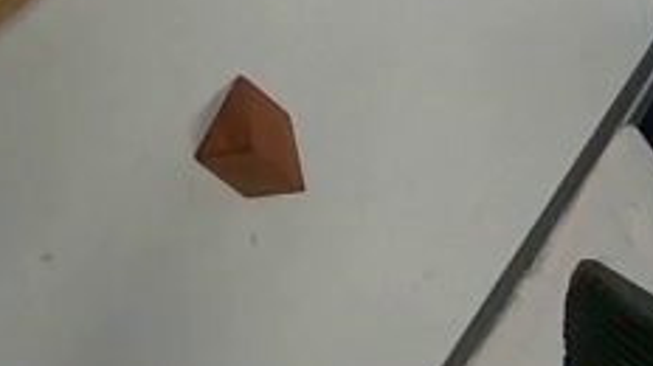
the small wooden block located at x=246, y=150 width estimate - 44 mm
depth to the small wooden block located at x=246, y=150 - 407 mm
